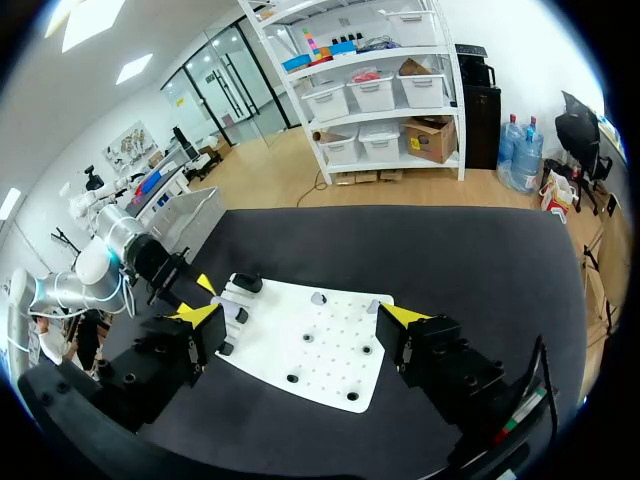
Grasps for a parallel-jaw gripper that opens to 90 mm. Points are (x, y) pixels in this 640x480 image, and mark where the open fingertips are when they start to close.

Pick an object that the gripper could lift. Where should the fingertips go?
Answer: [[237, 332], [257, 305]]

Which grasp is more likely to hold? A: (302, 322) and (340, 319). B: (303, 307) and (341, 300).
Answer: B

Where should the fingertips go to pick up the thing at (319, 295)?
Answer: [[304, 305], [340, 302]]

